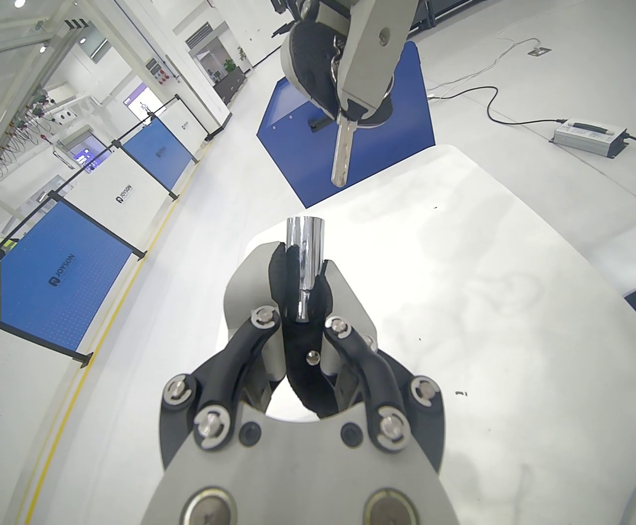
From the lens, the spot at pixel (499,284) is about 1 ft away.
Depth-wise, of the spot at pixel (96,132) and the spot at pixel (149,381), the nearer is the spot at pixel (149,381).
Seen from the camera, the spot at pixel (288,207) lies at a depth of 6 ft.
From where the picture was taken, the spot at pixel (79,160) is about 14 ft away.
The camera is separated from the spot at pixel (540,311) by 1 ft.
